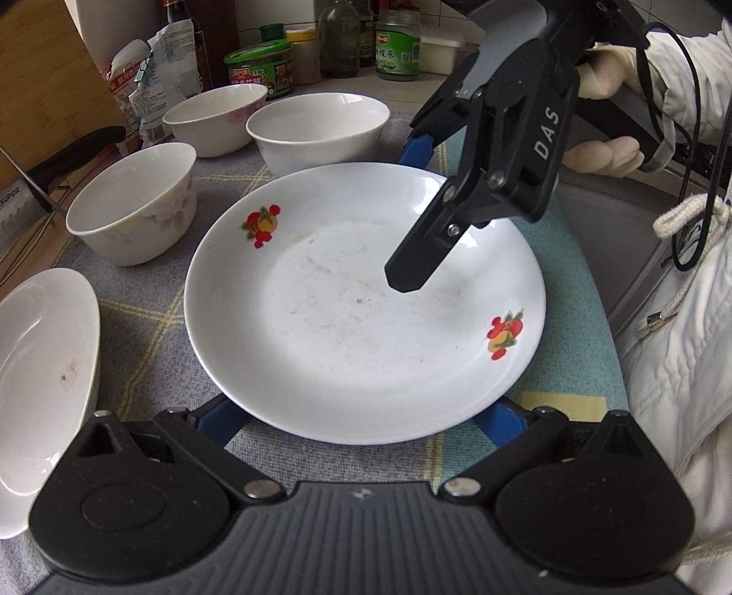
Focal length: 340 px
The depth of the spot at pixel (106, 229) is 15 cm.
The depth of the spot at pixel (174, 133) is 26 cm.
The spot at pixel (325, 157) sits 21 cm from the camera.
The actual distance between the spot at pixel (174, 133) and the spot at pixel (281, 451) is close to 30 cm.
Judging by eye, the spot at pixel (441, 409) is 13 cm from the camera.
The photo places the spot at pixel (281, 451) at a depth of 14 cm.
